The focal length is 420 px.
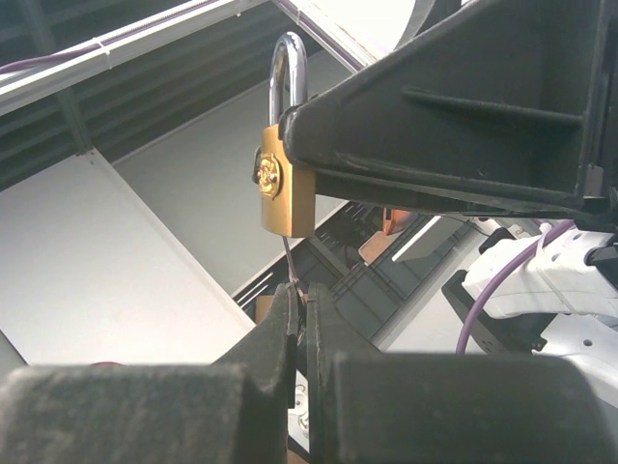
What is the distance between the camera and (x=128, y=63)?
87.83 inches

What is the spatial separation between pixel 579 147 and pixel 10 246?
8.327 ft

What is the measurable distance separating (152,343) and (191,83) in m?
1.636

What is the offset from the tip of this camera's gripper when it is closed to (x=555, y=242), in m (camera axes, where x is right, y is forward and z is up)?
(0.183, 0.157, 0.013)

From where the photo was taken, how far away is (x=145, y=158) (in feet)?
8.908

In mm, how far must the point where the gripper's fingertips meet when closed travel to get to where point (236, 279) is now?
2393

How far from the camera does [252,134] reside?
9.776ft

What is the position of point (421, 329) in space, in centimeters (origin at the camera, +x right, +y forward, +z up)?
(62.9, 232.9, -54.2)

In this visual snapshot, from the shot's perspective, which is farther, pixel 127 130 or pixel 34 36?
pixel 127 130

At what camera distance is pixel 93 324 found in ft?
6.656

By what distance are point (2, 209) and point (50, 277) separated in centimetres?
47.3

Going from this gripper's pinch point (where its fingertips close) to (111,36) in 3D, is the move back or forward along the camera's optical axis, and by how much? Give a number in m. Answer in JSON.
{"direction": "forward", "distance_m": 0.429}

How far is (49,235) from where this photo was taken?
2166mm

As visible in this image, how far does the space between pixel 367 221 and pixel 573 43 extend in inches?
111.20

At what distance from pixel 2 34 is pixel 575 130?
2.218m

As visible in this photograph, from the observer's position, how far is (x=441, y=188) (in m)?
0.115

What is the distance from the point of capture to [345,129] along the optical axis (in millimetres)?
109

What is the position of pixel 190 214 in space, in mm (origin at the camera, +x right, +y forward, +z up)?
(-735, 2609, 111)

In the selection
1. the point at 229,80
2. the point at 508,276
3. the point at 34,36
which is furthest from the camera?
the point at 229,80

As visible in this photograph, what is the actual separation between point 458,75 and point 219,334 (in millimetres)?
2161

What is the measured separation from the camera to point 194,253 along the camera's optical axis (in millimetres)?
2500

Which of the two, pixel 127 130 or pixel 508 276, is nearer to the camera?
pixel 508 276

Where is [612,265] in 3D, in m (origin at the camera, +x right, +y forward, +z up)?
(0.164, 0.223, -0.018)

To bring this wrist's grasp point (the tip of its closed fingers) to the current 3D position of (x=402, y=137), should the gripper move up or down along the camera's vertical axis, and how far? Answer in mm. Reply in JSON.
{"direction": "up", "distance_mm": 46}

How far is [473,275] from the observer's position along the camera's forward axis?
396 mm

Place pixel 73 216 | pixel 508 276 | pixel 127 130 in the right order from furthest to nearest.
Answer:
1. pixel 127 130
2. pixel 73 216
3. pixel 508 276
